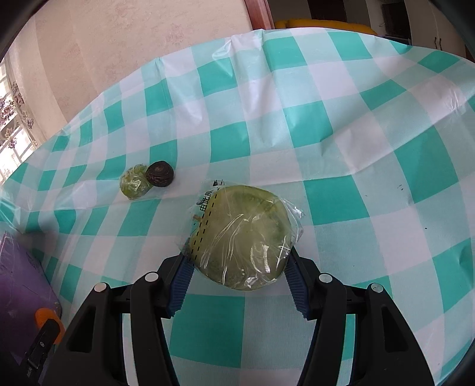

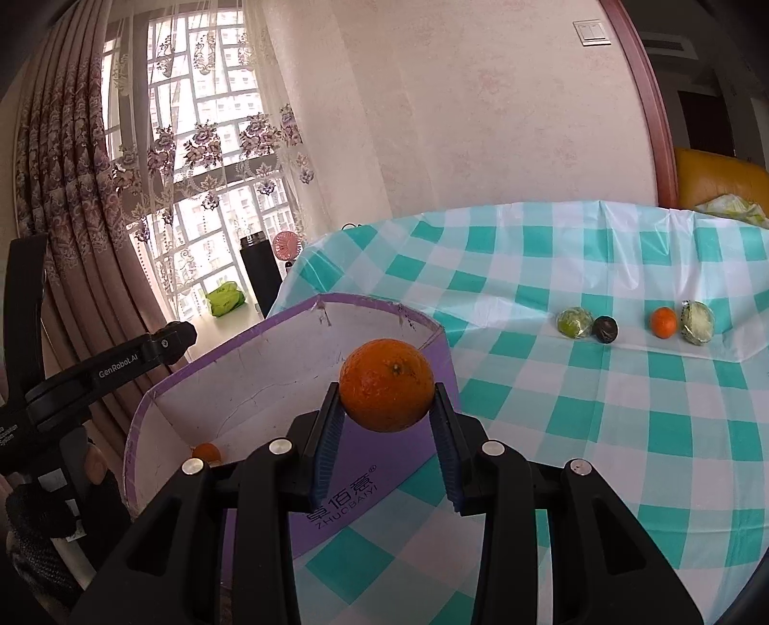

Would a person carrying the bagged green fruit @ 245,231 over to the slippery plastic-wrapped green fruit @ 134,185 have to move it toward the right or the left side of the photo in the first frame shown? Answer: Left.
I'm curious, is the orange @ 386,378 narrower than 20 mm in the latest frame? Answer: No.
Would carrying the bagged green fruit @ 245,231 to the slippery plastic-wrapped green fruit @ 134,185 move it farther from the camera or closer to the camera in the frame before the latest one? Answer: Farther.
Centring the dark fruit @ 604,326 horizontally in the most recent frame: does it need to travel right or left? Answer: Left.
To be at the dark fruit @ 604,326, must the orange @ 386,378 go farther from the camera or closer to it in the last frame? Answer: Farther.
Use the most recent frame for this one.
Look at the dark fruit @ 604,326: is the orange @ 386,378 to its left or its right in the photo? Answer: Left.
